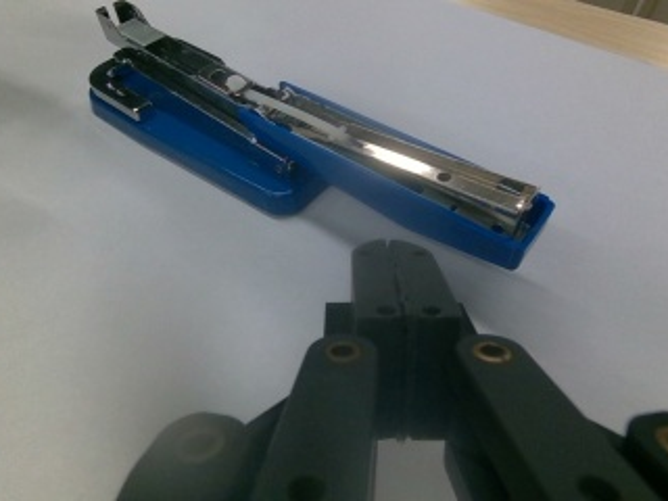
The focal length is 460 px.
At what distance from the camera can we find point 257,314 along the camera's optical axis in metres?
0.153

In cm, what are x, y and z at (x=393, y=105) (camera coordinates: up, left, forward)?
(7.1, -2.9, 22.0)

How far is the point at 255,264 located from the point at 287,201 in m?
0.027

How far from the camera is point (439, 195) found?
138 millimetres

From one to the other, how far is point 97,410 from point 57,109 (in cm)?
16.3

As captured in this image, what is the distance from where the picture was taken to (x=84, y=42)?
267 mm

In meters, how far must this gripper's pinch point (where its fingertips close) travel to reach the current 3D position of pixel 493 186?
0.047

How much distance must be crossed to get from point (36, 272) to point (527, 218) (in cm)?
17.0

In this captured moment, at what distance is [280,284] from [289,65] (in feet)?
0.463

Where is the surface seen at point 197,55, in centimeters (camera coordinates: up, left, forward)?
(8.3, 5.8, 19.4)

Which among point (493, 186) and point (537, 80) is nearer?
point (493, 186)

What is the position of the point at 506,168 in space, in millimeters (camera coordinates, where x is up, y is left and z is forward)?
(35, -74, 192)

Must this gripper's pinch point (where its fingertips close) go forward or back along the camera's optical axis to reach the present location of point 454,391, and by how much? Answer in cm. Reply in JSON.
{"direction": "back", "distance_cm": 4.0}

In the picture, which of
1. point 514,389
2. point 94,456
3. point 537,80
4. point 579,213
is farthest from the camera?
point 537,80

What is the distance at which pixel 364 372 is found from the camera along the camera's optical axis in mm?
65

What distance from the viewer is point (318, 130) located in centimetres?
16.1

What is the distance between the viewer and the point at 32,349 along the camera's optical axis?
0.148 m

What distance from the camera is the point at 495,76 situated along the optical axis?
23.3cm

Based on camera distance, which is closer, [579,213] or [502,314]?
[502,314]

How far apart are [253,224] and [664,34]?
30.9cm

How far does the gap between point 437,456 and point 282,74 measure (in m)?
0.198

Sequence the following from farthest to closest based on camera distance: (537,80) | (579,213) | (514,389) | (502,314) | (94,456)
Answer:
(537,80) → (579,213) → (502,314) → (94,456) → (514,389)

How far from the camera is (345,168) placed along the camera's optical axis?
152 millimetres

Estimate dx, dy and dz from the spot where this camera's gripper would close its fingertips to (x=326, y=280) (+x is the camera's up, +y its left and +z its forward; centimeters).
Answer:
(-0.4, 1.5, 4.8)

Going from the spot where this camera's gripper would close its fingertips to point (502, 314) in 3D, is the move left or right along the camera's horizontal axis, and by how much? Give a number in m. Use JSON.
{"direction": "right", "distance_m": 0.044}

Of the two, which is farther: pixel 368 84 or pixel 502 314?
pixel 368 84

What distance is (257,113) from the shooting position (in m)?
0.168
